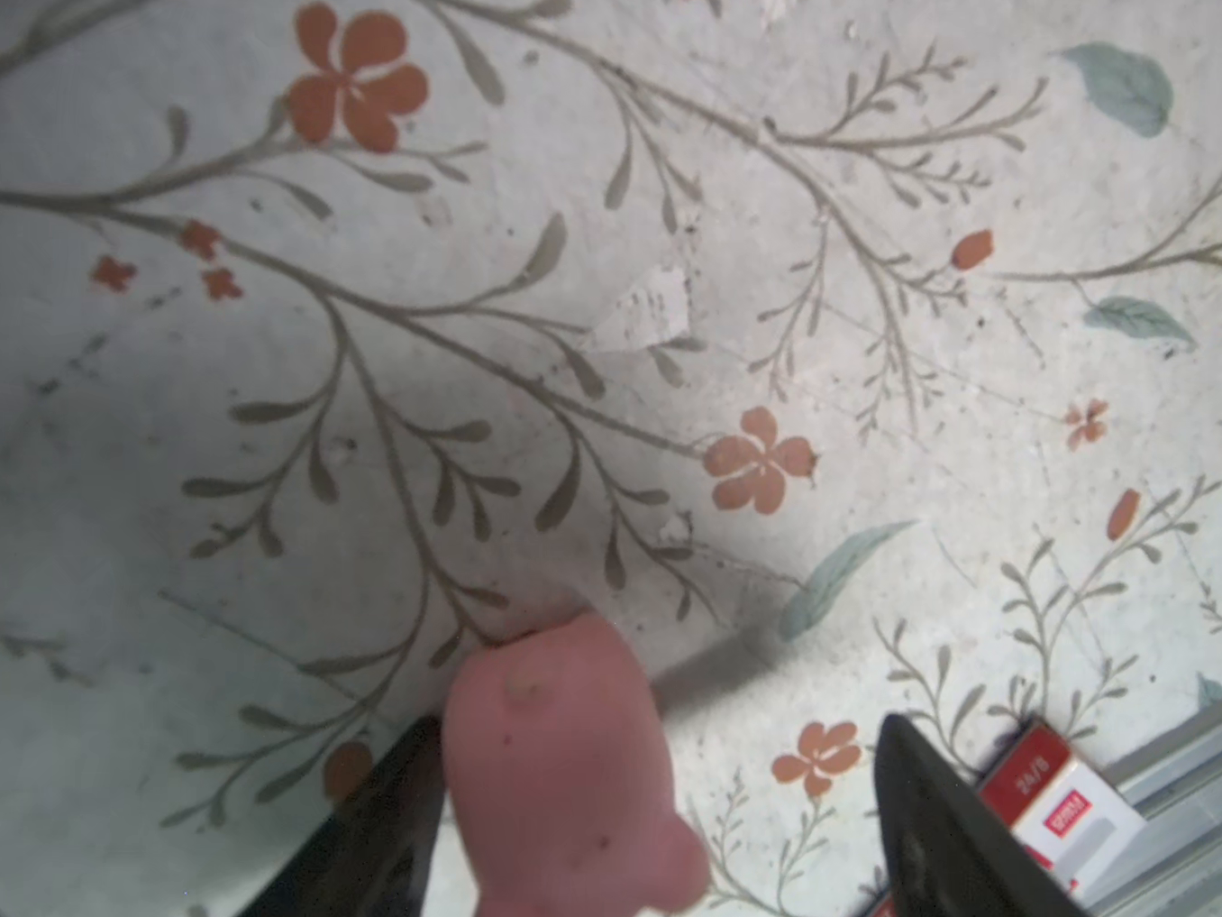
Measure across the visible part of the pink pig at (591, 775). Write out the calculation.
Real size: about 2.8 cm
Endpoints: (457, 821), (668, 750)
Size in the image = sqrt((668 - 457)^2 + (821 - 750)^2) = 223 px
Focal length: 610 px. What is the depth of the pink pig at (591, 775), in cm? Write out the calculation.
Depth = focal length * real size / size in the image = 610 * 2.8 / 223 = 7.7 cm
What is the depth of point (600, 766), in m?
0.079
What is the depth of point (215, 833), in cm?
9.1
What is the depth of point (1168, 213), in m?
0.110
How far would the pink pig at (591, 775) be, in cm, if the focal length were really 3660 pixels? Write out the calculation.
Depth = focal length * real size / size in the image = 3660 * 2.8 / 223 = 46.0 cm
